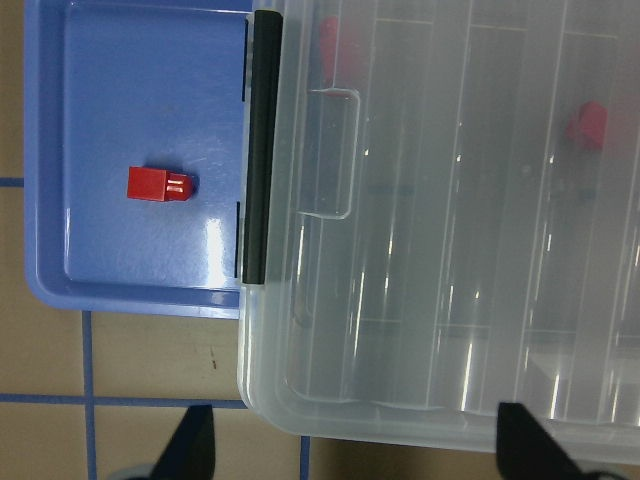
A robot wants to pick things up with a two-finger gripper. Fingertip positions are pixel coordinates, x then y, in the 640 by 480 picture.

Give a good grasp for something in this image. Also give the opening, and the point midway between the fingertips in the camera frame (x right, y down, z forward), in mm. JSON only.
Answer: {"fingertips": [[163, 210], [165, 158]], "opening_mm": 52, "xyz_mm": [-163, -56, 472]}

